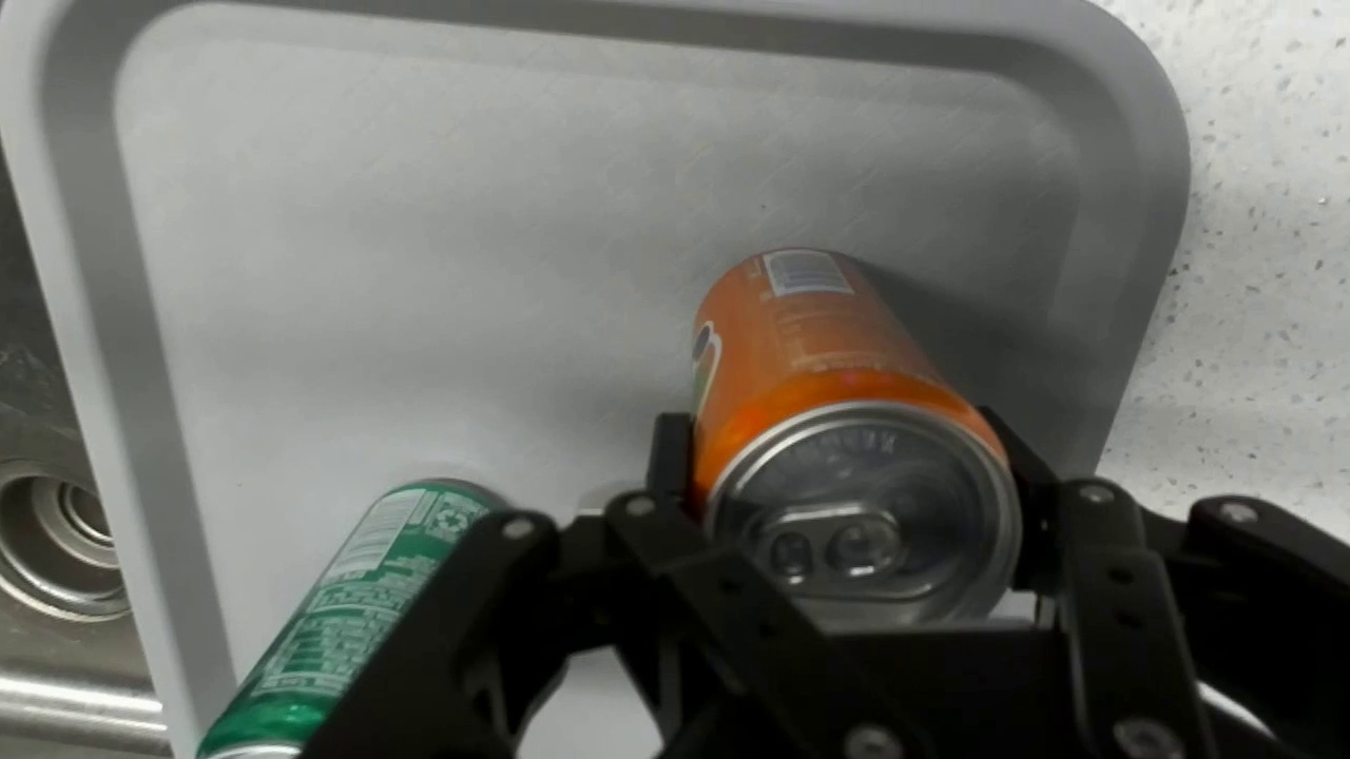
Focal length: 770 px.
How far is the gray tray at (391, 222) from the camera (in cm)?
20.9
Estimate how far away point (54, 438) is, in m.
0.429
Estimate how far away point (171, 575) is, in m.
0.266
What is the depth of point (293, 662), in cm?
18.0
